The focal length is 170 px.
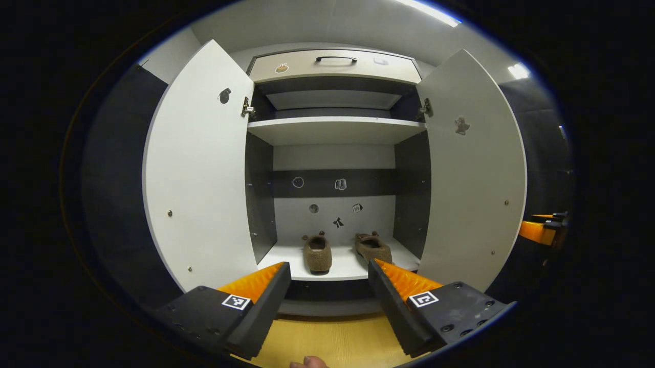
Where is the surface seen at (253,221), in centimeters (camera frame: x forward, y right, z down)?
(42.7, -21.3, 11.9)

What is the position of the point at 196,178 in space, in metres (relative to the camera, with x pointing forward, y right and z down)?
(0.192, -0.201, -0.011)

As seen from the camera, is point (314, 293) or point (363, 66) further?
point (314, 293)

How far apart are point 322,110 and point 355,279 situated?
68.7 centimetres

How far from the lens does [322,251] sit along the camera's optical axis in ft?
1.31

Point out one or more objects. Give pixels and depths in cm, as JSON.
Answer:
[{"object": "drawer", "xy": [334, 63], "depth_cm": 33.8}]

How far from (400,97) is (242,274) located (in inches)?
30.14

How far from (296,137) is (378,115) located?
1.203ft

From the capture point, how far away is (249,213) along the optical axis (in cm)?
40.6

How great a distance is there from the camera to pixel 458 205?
245 millimetres

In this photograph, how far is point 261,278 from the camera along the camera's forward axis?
101 millimetres

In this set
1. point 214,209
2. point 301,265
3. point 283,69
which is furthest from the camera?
point 301,265

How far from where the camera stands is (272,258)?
464 mm

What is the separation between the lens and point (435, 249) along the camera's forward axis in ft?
0.98

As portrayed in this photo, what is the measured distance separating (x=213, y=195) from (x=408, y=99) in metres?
0.60

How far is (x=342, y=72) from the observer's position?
34.1cm

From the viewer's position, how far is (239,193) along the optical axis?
330mm

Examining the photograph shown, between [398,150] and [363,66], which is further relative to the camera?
[398,150]
